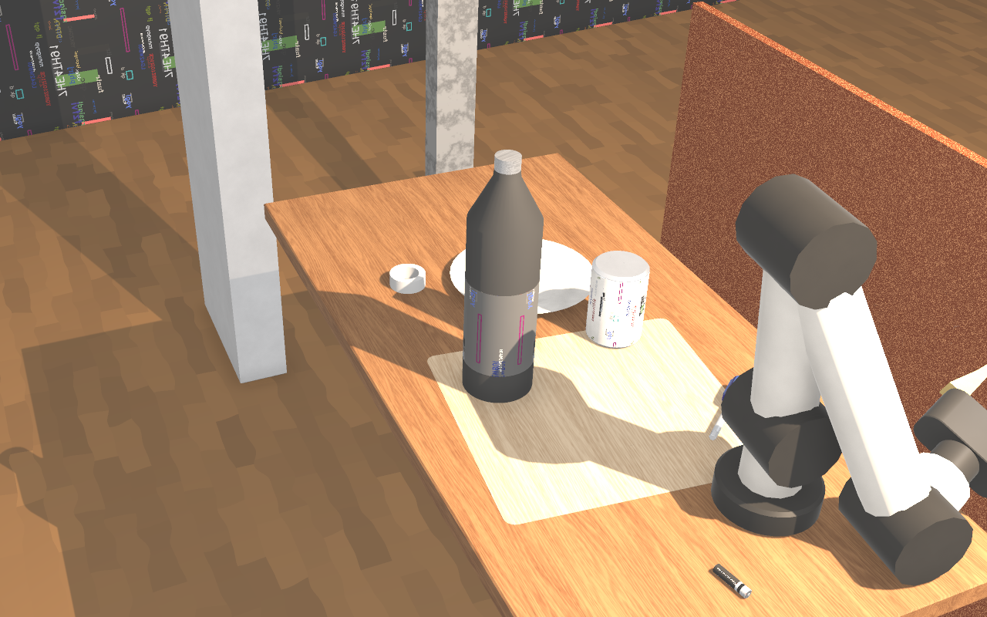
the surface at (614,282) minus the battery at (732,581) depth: 0.9 feet.
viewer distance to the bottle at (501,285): 4.2 feet.
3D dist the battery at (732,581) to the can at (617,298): 1.4 feet.
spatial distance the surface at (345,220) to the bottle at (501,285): 1.7 feet.
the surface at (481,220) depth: 4.1 feet.
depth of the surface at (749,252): 3.5 feet.
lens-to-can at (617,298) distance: 4.7 feet.
